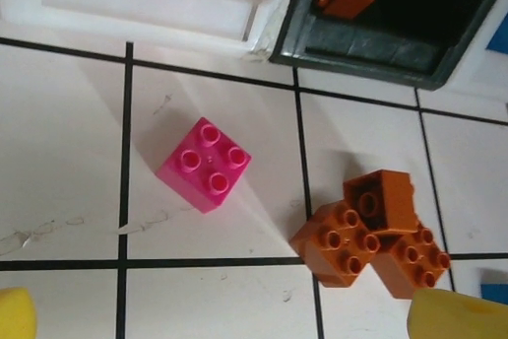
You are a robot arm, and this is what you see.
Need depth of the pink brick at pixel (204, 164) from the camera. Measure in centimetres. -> 17.6 cm
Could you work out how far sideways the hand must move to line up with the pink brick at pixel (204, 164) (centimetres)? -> 0.7 cm left
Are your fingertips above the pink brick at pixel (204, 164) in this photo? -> no
